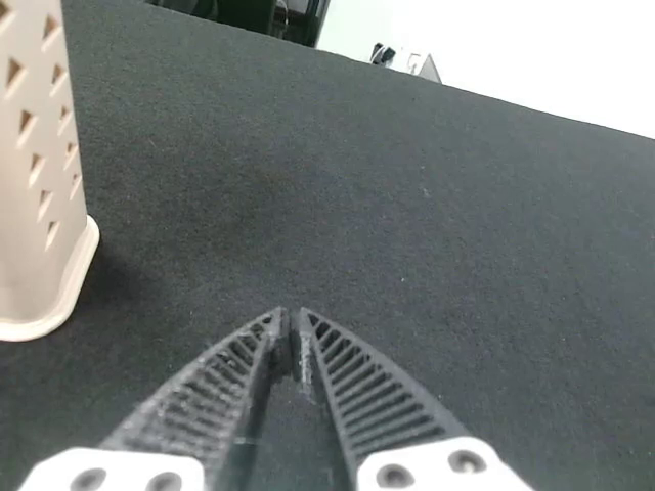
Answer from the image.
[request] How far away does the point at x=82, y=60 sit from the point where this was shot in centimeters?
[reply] Depth: 32.3 centimetres.
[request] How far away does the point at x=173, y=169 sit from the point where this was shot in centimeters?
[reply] Depth: 27.8 centimetres.
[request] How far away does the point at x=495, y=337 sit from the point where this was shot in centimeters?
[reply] Depth: 25.8 centimetres.
